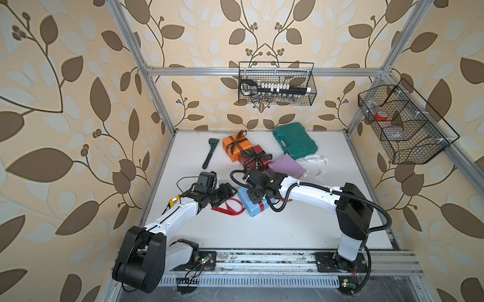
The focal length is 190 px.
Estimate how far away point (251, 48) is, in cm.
86.1
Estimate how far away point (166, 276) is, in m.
0.72
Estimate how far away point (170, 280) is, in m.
0.72
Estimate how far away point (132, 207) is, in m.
0.88
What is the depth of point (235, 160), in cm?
106.0
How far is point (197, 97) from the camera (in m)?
1.07
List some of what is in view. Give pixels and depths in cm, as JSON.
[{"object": "socket set rail", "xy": [247, 87], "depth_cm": 85.9}, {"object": "brown ribbon bow", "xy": [240, 138], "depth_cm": 108.5}, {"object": "black printed ribbon bow", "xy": [246, 154], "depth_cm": 99.9}, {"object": "orange gift box", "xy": [233, 144], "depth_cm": 103.4}, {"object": "green plastic tool case", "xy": [293, 138], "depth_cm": 112.8}, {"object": "red object in basket", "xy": [380, 115], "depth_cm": 81.8}]
